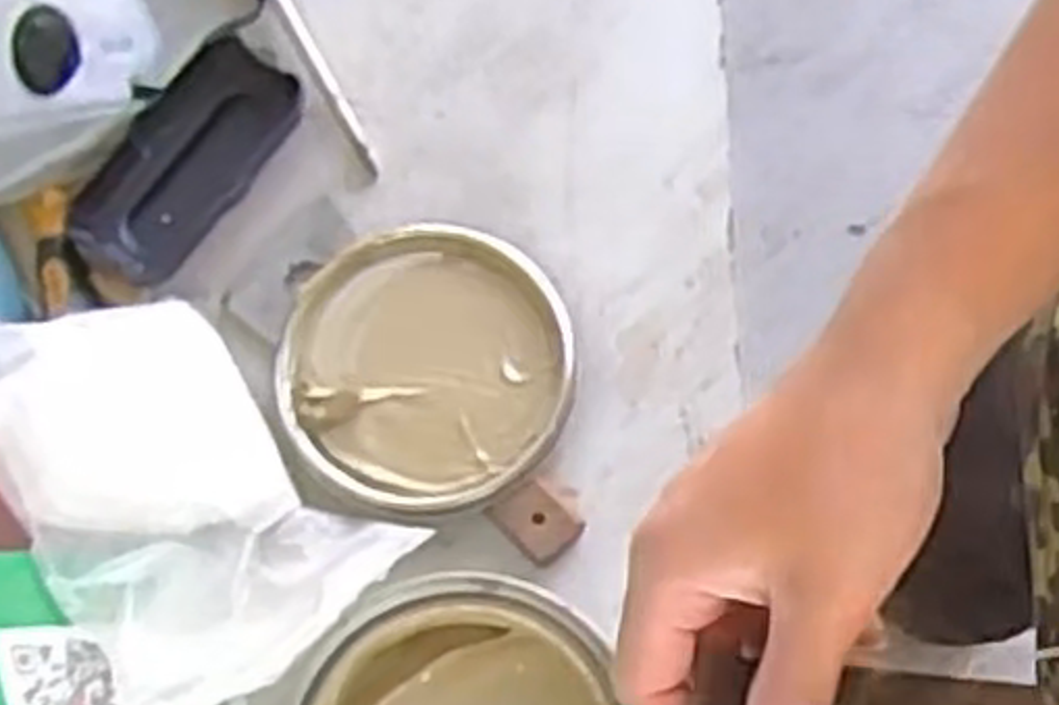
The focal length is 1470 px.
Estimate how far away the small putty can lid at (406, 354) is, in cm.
61.7
